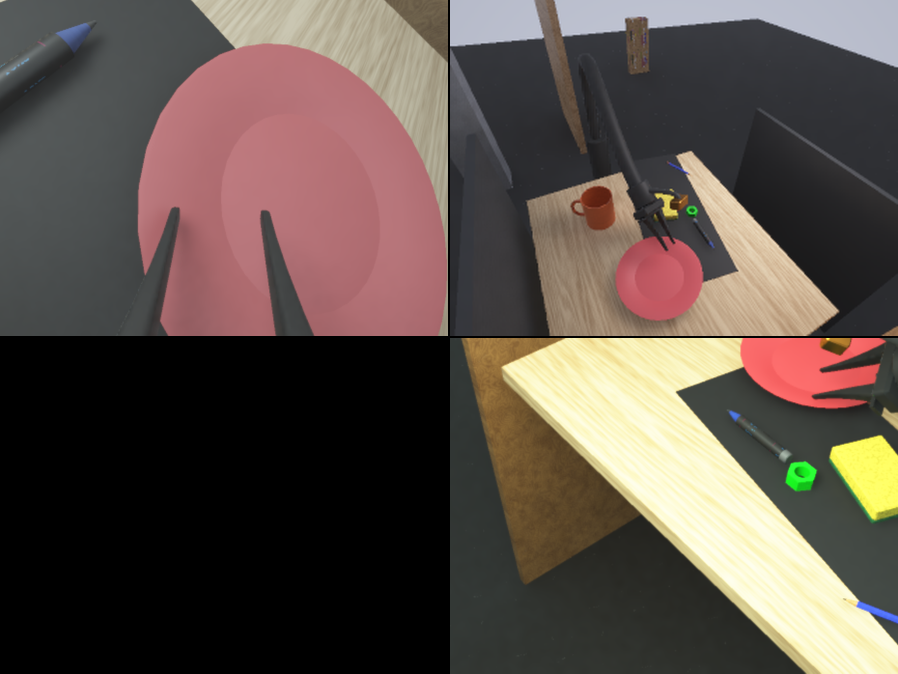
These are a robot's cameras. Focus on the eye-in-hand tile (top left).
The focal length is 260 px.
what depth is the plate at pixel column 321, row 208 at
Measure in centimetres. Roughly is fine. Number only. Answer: 18
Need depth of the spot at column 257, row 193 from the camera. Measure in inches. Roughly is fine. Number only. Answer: 7
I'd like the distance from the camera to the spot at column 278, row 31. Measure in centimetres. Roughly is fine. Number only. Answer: 22
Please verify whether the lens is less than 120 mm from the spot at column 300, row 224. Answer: No
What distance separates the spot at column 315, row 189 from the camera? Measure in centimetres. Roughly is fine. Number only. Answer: 19
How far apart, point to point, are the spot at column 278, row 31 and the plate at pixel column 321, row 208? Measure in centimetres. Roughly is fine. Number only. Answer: 15
